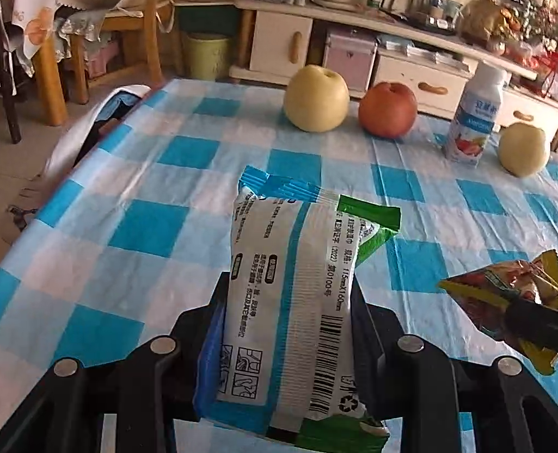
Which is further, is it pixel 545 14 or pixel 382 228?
pixel 545 14

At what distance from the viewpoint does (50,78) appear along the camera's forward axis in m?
1.023

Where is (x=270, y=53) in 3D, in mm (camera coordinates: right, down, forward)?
(-43, -747, 1313)

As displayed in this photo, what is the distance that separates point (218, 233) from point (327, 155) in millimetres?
163

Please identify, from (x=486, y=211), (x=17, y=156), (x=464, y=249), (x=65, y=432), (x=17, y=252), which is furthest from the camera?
(x=17, y=156)

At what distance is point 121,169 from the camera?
0.306m

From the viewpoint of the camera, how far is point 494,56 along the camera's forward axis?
113.7cm

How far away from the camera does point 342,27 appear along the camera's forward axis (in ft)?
4.091

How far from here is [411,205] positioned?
31.5cm

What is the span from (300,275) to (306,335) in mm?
19

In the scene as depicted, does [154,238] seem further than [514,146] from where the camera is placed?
No

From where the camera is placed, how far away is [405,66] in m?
1.245

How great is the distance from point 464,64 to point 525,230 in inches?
51.43

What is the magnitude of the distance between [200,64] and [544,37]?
177.9cm

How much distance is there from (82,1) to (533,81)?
2.113 metres

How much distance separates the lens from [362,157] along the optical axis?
14.41 inches

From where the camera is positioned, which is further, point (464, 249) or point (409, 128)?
point (409, 128)

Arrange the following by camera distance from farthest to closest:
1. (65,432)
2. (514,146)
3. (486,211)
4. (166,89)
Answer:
1. (166,89)
2. (514,146)
3. (486,211)
4. (65,432)

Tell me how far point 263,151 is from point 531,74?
1.560 metres

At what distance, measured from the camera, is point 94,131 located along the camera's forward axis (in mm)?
345

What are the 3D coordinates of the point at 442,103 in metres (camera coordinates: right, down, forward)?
(0.745, -0.552, 1.323)

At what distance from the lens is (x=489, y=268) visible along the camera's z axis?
0.480ft

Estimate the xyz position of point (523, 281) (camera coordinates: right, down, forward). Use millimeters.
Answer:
(120, 31, 133)
